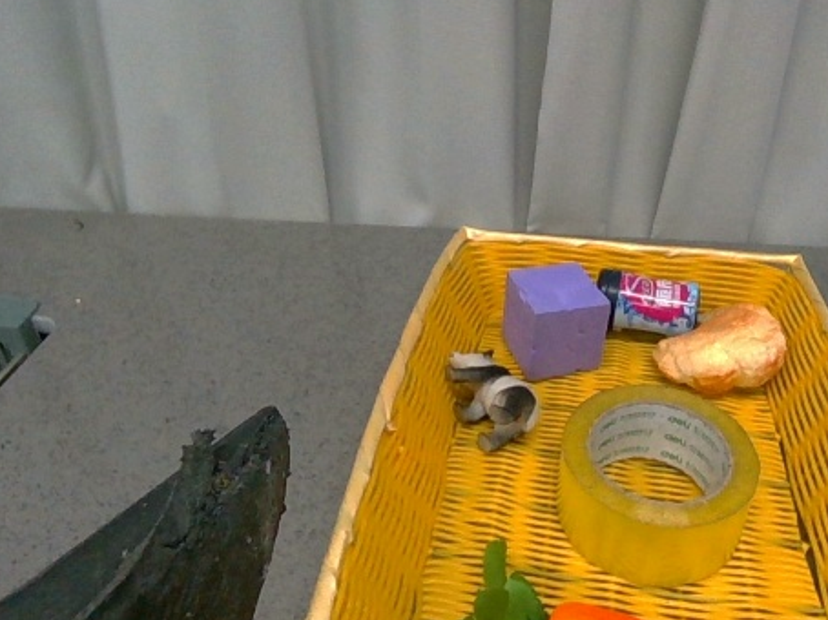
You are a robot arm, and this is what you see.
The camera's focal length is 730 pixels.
1. Going by the picture, should the tape be shifted right or left to make it more off-centre?
right
2. From the camera's view, which side of the gripper, right or left, is opposite the side the tape is on?
left
